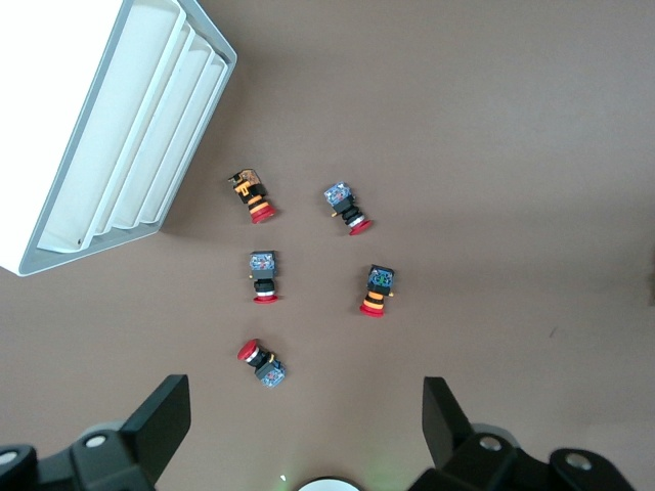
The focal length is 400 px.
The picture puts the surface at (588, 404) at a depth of 67.6 cm.
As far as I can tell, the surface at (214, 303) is 63.8 cm from the camera.
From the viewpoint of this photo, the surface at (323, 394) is 66.9 cm away.
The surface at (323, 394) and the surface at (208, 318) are 23.1 cm apart.
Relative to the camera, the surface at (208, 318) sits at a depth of 64.3 cm.
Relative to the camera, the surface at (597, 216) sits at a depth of 61.5 cm.
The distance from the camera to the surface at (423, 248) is 62.3 cm.
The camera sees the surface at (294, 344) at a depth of 65.2 cm.
